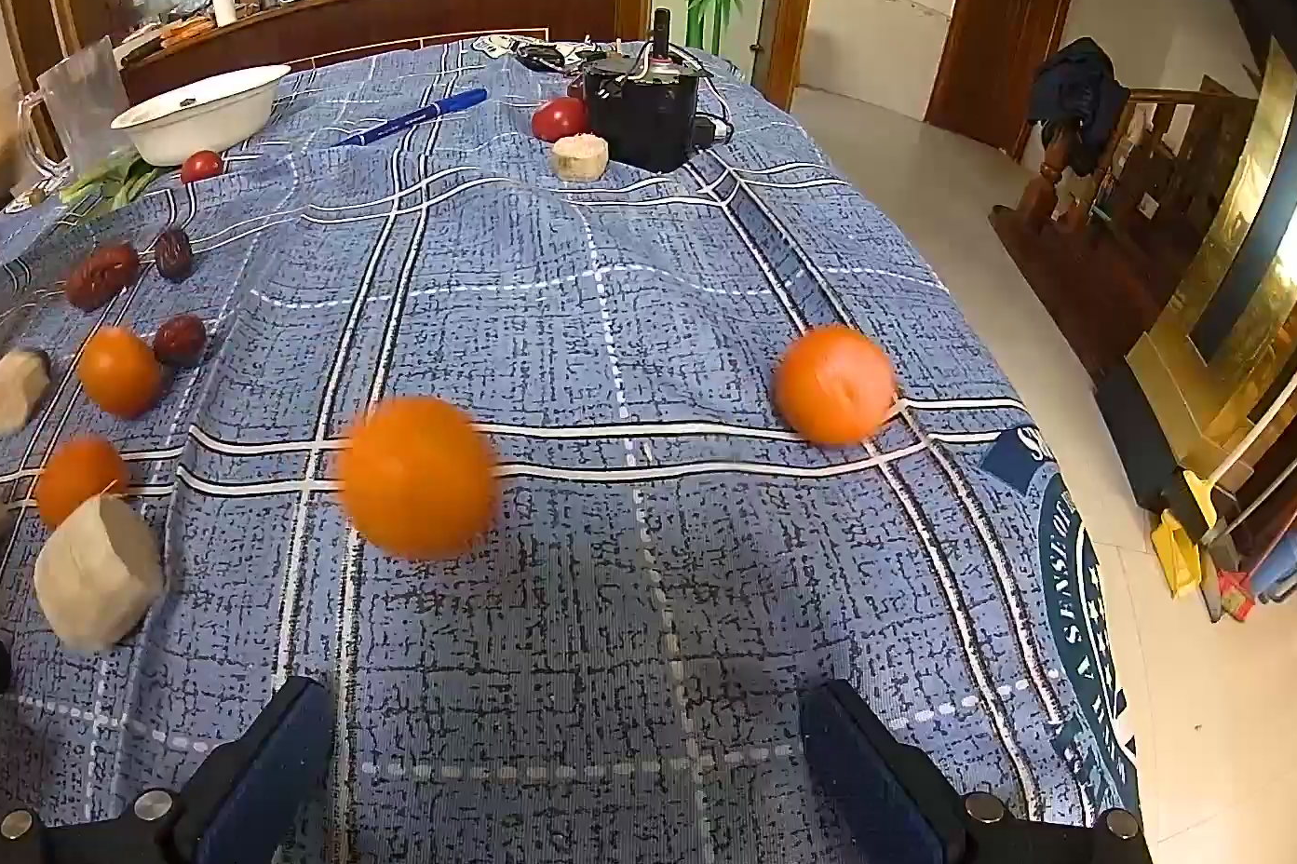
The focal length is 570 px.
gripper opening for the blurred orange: 0.033 metres
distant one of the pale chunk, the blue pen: the blue pen
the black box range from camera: 0.220 metres
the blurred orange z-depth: 0.106 metres
